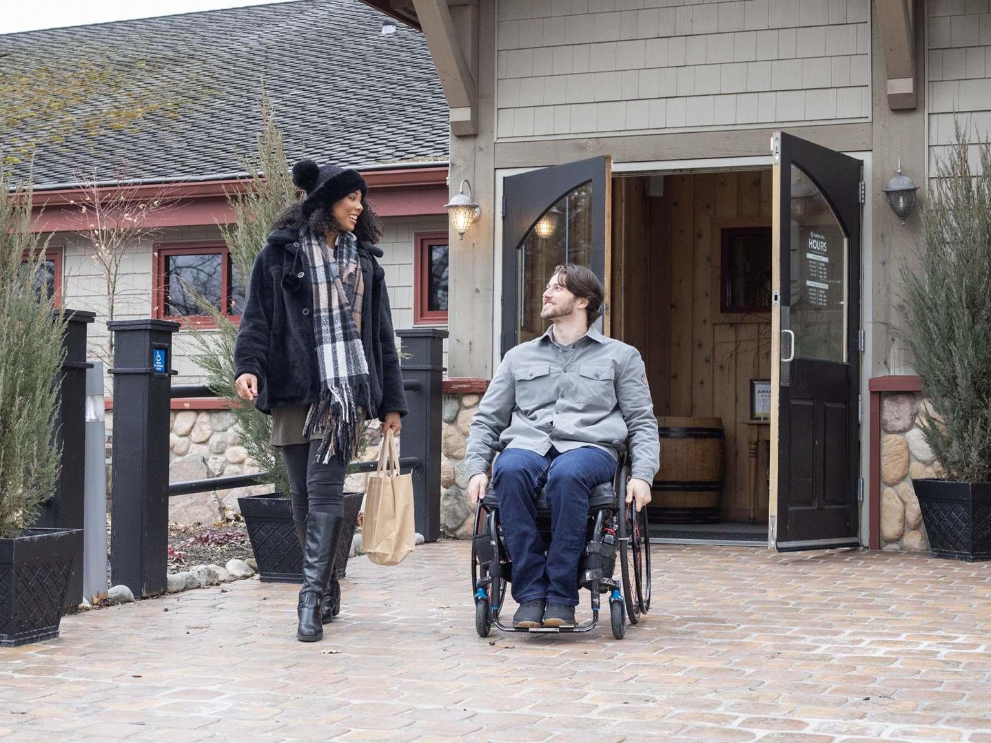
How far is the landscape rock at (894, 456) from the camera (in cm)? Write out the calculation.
Edges: (895, 434), (894, 484)
Physical size ≈ 28.0 cm
Size in the image = √((895 − 894)² + (484 − 434)²) = 50 px
Focal length ≈ 1420 px
Depth = focal length × physical size / size in the image = 1420 × 28.0 / 50 = 795.2 cm
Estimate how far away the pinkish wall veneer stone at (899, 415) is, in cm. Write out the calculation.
Edges: (899, 392), (899, 433)
Physical size ≈ 22.5 cm
Size in the image = 433 − 392 = 41 px
Depth = focal length × physical size / size in the image = 1420 × 22.5 / 41 = 779.3 cm
